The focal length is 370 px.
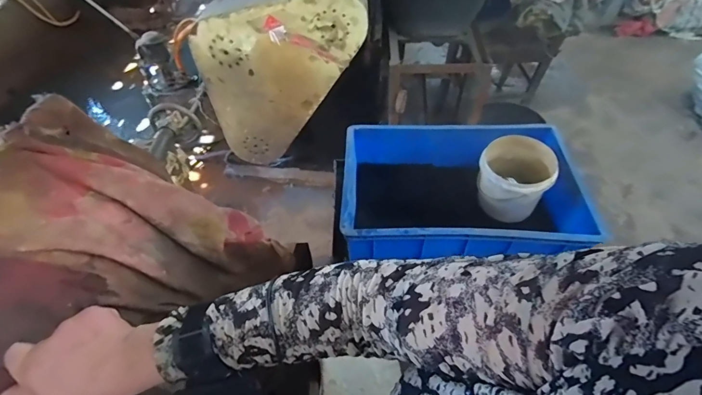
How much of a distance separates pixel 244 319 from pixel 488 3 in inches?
75.05

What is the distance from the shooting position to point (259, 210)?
182.8 centimetres

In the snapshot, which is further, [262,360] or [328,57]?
[328,57]

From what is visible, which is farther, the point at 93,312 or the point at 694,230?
the point at 694,230

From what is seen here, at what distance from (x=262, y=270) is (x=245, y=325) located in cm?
38.4

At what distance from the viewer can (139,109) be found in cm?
230.8

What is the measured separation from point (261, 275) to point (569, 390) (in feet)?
1.942

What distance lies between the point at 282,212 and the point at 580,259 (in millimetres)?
1580

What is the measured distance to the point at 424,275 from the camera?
281 mm

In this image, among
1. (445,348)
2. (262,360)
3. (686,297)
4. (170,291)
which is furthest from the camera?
(170,291)

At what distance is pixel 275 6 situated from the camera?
1155 millimetres

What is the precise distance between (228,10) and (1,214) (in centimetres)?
98.0

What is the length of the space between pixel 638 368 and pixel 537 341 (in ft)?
0.158

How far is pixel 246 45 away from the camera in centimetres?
126.2

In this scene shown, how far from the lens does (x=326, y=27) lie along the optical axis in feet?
3.908

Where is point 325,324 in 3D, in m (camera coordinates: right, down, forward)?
(-0.022, 0.108, 0.314)

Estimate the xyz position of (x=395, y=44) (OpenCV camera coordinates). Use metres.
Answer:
(0.186, -0.639, 1.555)

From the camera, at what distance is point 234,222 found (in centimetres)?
63.1

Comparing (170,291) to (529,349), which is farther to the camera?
(170,291)

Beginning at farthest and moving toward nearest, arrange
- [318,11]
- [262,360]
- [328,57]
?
[328,57]
[318,11]
[262,360]

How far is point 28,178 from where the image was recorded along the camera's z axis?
17.43 inches

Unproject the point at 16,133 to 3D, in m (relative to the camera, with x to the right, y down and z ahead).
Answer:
(-0.417, -0.080, 0.465)

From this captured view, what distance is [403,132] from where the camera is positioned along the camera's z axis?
0.973 metres
